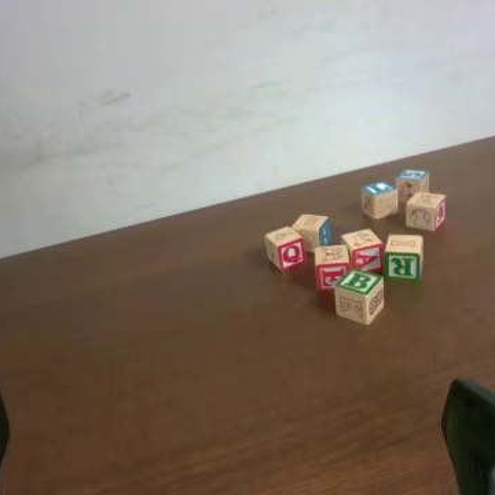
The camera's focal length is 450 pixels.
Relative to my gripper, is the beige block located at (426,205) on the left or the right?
right
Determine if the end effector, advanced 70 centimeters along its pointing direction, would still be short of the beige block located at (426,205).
no
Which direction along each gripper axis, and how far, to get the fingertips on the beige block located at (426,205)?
right 20.3 centimeters, down 8.9 centimeters and forward 35.8 centimeters
